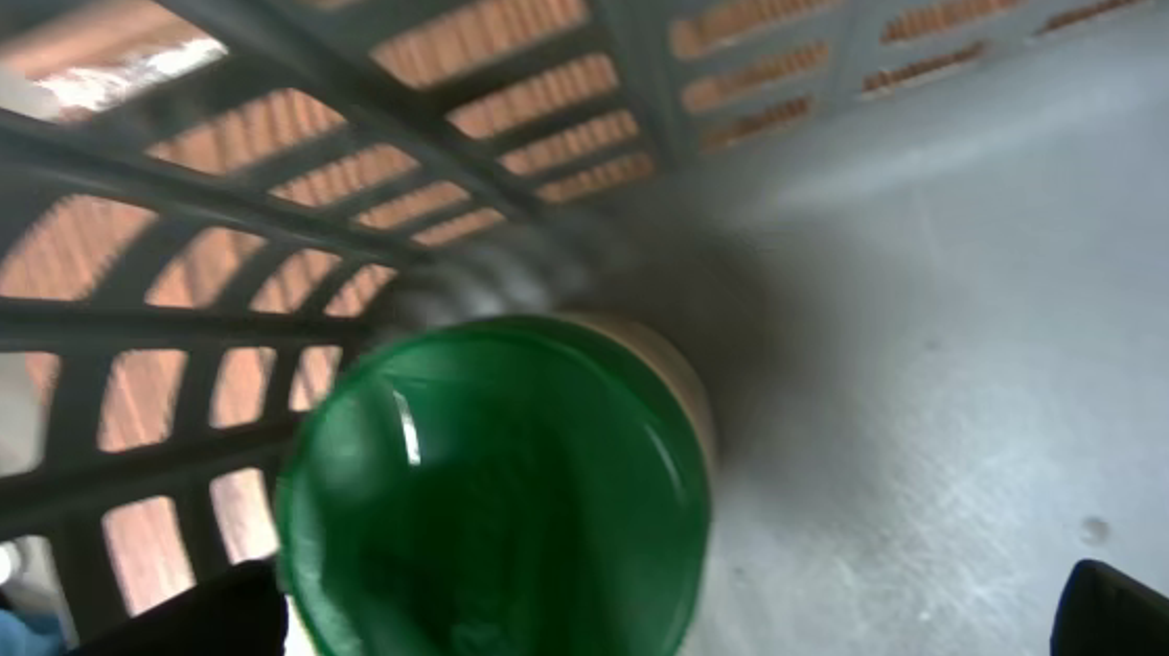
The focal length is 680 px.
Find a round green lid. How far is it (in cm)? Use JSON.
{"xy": [494, 502], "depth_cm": 10.0}
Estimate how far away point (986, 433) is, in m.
0.170
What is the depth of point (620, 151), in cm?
14.0
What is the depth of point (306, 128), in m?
0.094
